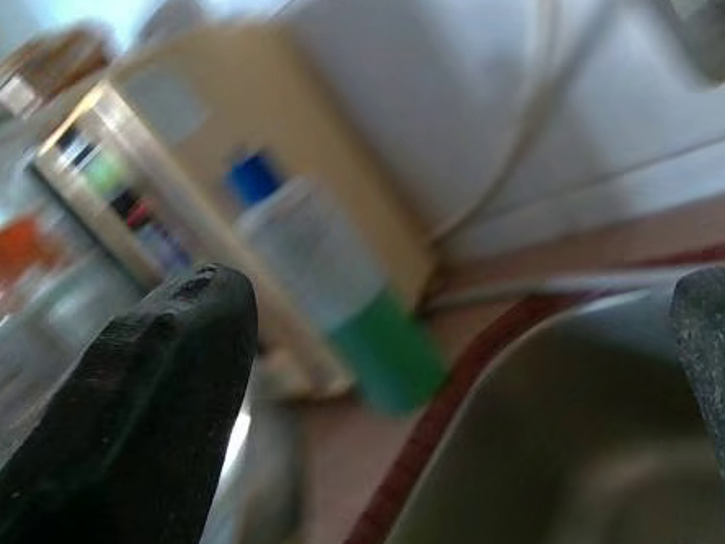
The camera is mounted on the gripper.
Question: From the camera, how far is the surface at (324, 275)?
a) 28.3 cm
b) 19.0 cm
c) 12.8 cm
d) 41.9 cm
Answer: d

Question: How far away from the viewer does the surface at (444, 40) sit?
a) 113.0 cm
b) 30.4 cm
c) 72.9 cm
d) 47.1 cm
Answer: d

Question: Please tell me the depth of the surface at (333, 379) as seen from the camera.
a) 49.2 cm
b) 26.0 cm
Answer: a

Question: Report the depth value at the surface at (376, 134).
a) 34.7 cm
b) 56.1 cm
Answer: b

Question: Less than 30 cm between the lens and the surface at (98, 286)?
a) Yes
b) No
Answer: b

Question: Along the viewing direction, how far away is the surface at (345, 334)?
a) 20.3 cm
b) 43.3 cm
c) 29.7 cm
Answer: b

